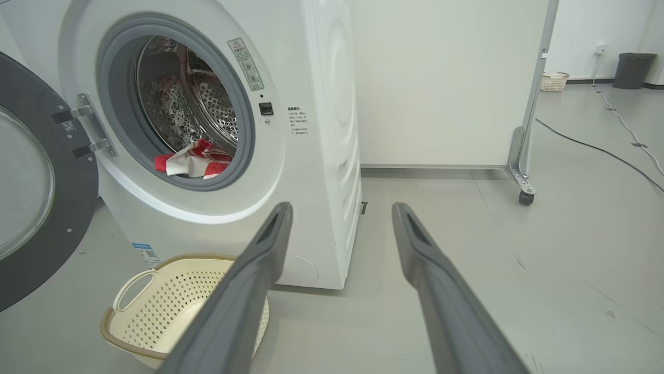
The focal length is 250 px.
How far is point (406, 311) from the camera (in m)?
0.566
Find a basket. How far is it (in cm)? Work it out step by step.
Pixel: (143, 326)
Edges: (124, 350), (192, 254)
Size in the image = sqrt((192 - 124)^2 + (350 - 254)^2) = 118 px
True size ≈ 22.8 cm
Distance = focal length * true size / size in the image = 250 * 22.8 / 118 = 48.3 cm
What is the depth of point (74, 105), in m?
0.474
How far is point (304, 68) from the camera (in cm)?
35.6
